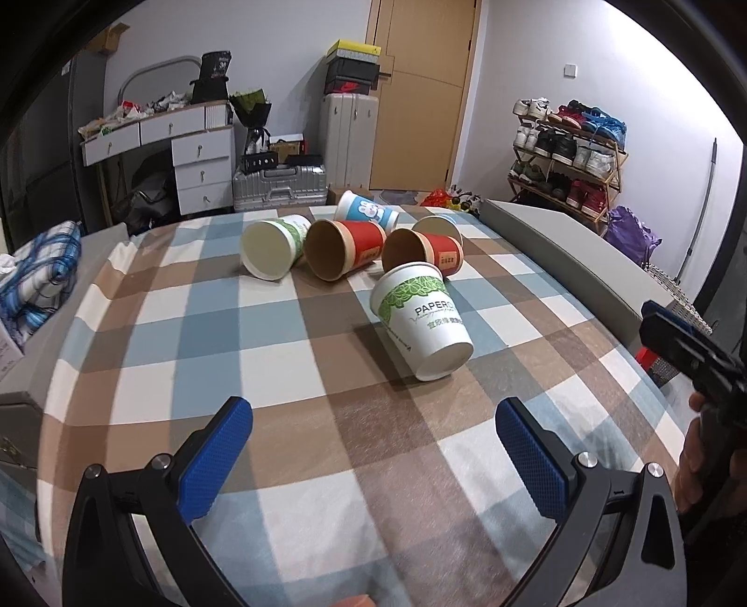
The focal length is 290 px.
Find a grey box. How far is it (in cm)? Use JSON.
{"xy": [284, 186], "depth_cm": 121.5}
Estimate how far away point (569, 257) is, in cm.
38.7
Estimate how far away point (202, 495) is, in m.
0.06
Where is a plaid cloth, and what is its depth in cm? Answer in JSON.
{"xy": [369, 479], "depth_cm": 16.2}
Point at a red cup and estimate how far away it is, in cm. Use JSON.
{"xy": [364, 243], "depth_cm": 31.1}
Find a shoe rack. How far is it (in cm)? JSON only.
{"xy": [579, 173], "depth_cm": 105.6}
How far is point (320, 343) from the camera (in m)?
0.25
